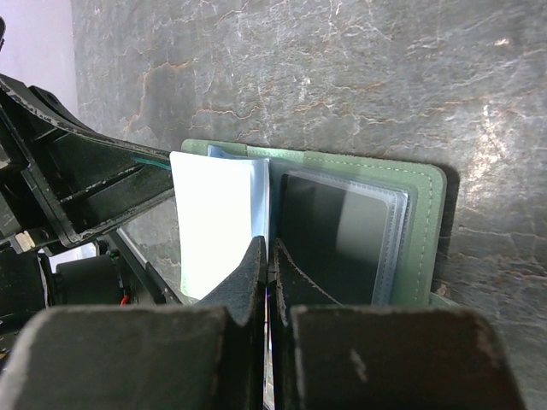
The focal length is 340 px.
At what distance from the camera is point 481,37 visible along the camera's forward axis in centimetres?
9.1

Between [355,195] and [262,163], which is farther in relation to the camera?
[262,163]

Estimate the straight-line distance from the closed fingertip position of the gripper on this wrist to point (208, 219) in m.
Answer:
0.05

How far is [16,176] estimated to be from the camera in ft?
0.59

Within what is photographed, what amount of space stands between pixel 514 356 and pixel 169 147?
0.23 m

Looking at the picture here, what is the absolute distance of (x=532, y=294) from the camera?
0.292 ft

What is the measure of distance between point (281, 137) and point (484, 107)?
8.5cm

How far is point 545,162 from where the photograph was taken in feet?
0.27

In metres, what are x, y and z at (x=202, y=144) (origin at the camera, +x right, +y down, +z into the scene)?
(-0.044, -0.039, 0.214)

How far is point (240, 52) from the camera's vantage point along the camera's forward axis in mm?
173

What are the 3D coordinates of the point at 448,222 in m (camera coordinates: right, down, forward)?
(0.055, 0.005, 0.104)

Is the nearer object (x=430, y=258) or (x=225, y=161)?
(x=430, y=258)

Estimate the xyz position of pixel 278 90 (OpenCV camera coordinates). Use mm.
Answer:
(3, -53, 155)

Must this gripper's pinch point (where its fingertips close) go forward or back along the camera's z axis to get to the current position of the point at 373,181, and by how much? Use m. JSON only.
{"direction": "back", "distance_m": 0.029}

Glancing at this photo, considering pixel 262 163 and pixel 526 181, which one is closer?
pixel 526 181

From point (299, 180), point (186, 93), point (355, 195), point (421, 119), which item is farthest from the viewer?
point (186, 93)

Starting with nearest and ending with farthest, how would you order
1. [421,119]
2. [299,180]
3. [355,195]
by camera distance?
[421,119]
[355,195]
[299,180]

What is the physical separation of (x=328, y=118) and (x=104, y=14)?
32.2cm

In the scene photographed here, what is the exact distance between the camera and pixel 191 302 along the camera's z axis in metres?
0.26

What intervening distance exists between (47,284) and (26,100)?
20.1 centimetres

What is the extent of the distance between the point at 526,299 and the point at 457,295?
0.02m

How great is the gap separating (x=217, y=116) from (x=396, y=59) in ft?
0.38

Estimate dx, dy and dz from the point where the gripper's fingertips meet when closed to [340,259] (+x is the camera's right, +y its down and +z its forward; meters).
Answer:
(0.030, 0.004, -0.014)

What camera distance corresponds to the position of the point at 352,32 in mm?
121

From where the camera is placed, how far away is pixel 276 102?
15.7 centimetres

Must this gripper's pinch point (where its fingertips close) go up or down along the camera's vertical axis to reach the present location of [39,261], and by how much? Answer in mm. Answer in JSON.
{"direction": "down", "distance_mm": 36}

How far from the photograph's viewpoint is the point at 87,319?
0.111 feet
